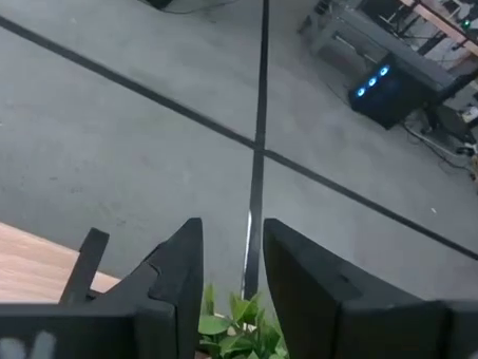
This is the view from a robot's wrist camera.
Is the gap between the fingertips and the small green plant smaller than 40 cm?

Yes.

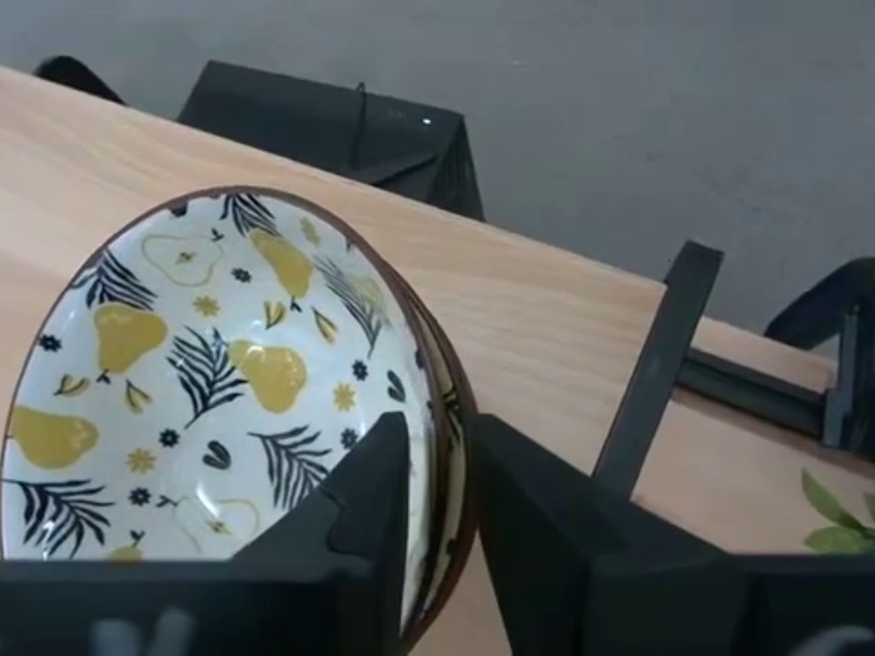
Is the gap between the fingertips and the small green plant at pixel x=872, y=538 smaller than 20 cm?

No.

